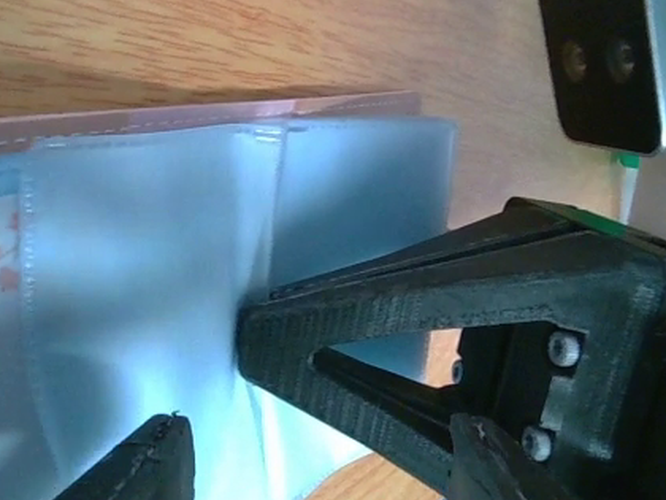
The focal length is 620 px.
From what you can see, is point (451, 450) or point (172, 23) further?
point (451, 450)

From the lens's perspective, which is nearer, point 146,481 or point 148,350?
point 146,481

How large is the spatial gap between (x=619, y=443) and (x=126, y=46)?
0.12m

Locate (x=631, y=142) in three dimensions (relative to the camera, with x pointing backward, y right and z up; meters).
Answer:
(-0.133, 0.064, 0.023)

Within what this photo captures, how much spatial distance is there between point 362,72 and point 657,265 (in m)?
0.08

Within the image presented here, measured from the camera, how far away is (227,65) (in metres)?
0.12

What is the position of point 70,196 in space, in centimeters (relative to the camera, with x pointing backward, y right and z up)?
(-8.6, -3.7, 0.8)

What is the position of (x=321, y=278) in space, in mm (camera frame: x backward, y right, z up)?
(-135, -3, -6)

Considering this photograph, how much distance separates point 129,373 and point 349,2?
97mm

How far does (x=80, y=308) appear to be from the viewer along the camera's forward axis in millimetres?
92

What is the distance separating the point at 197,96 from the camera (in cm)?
11.4

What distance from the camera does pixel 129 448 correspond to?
0.264 ft

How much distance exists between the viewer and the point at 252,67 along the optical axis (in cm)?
12.4

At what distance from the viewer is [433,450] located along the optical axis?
0.12 metres

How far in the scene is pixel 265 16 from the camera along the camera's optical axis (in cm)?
12.3

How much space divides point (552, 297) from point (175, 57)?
0.265 feet

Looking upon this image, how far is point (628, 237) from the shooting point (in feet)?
0.45

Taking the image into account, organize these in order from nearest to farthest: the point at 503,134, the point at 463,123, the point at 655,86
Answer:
the point at 655,86 < the point at 463,123 < the point at 503,134

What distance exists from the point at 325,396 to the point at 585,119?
0.290ft

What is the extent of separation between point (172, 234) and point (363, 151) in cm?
5.5

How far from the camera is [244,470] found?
0.441ft

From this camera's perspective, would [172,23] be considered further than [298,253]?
No

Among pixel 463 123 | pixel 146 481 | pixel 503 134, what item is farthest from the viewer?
pixel 503 134
